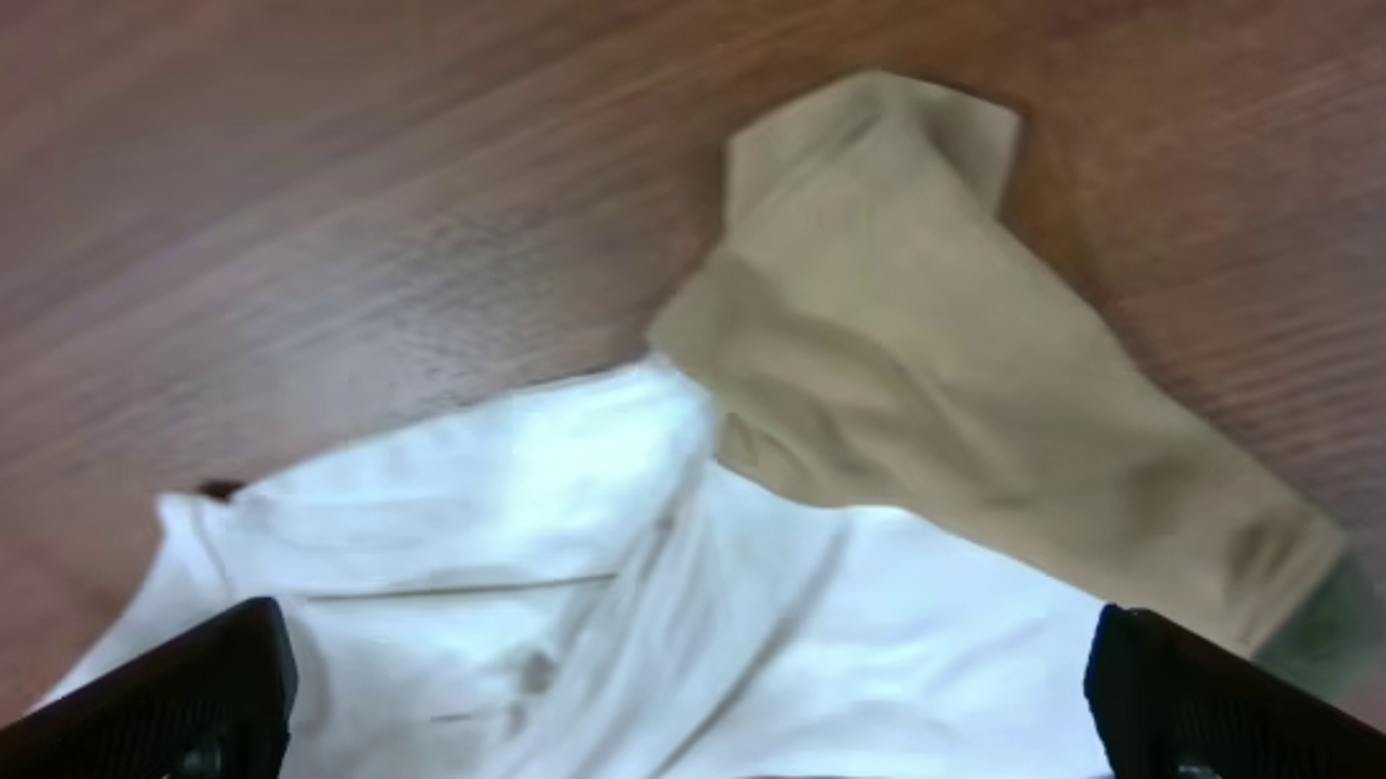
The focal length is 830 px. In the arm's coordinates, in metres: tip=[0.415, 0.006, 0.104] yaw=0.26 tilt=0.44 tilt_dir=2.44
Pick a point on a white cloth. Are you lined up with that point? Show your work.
White cloth: at (595, 626)
Spot straight below the gripper: (832, 451)
Offset right in the picture ≈ -0.062 m
Offset up in the picture ≈ -0.052 m
Picture right, in the arm's axes = (cos(yaw), sin(yaw)) = (cos(0.26), sin(0.26)) = (0.966, 0.257)
Picture up, in the arm's axes = (-sin(yaw), cos(yaw)) = (-0.257, 0.966)
Move = offset right × picture right + offset up × picture up = -0.062 × (0.966, 0.257) + (-0.052) × (-0.257, 0.966) = (-0.047, -0.066) m
New position = tip + move = (0.415, 0.006) + (-0.047, -0.066) = (0.368, -0.060) m
Distance to move = √((-0.047)² + (-0.066)²) = 0.081 m
Lined up (within 0.02 m)? 0.081 ≥ 0.02, so no
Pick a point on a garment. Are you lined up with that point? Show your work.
Garment: at (926, 388)
Spot straight below the gripper: (832, 451)
Offset right in the picture ≈ 0.022 m
Offset up in the picture ≈ 0.016 m
Picture right, in the arm's axes = (cos(yaw), sin(yaw)) = (cos(0.26), sin(0.26)) = (0.966, 0.257)
Picture up, in the arm's axes = (-sin(yaw), cos(yaw)) = (-0.257, 0.966)
Move = offset right × picture right + offset up × picture up = 0.022 × (0.966, 0.257) + 0.016 × (-0.257, 0.966) = (0.017, 0.021) m
New position = tip + move = (0.415, 0.006) + (0.017, 0.021) = (0.432, 0.027) m
Distance to move = √(0.017² + 0.021²) = 0.027 m
Lined up (within 0.02 m)? 0.027 ≥ 0.02, so no
